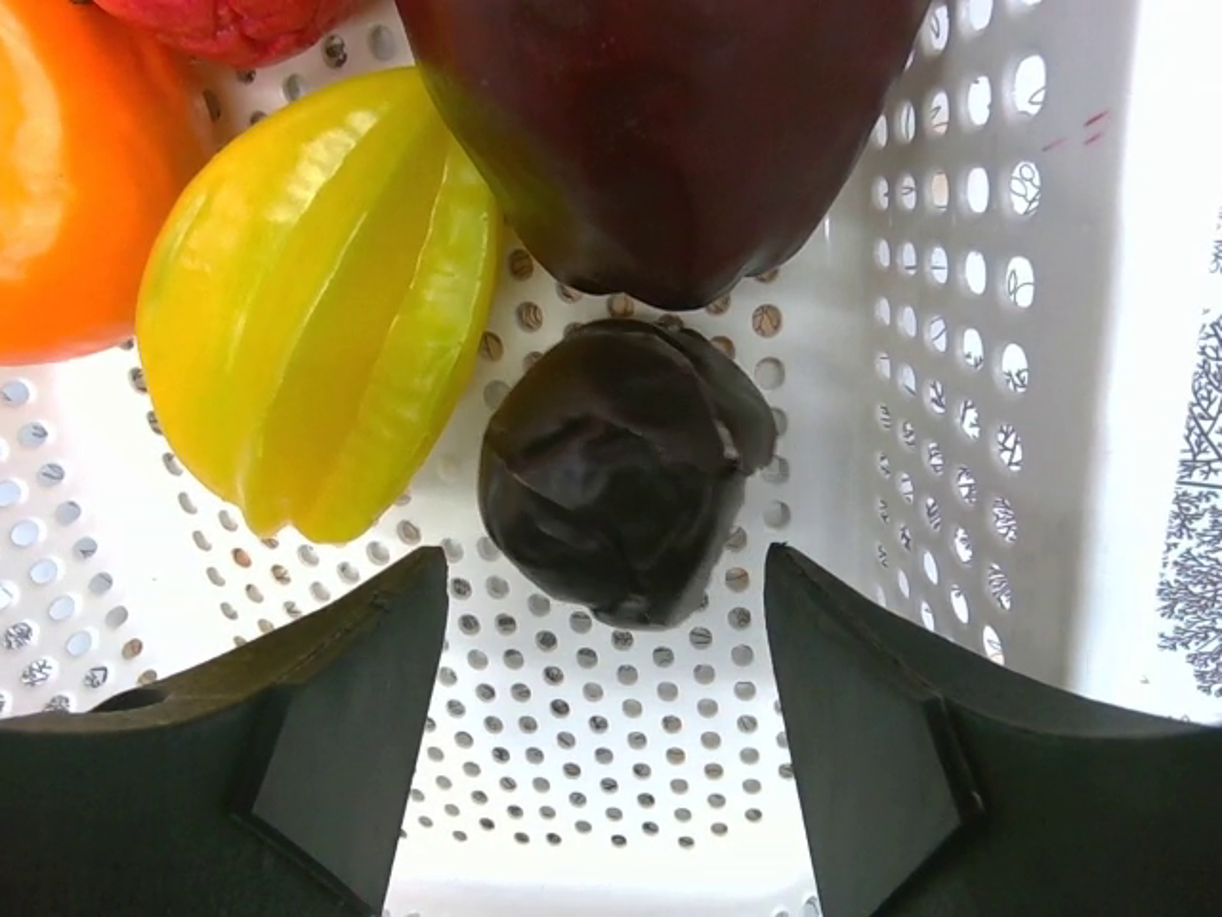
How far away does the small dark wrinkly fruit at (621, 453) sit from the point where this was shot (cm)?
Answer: I'd say 12.4 centimeters.
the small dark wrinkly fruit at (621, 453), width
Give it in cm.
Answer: Looks like 4.6 centimeters.
